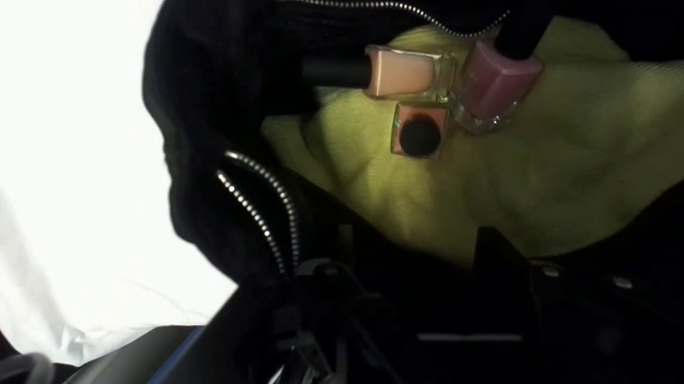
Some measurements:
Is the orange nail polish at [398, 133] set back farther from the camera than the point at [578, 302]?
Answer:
Yes.
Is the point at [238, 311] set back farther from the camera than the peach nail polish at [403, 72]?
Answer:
No.
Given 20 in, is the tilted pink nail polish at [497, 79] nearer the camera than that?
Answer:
Yes.
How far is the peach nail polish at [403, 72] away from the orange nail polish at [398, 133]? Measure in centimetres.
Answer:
Around 3 cm.
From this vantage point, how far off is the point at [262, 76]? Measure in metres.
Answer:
Around 0.20 m.
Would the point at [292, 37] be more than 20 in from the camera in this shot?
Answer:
No.
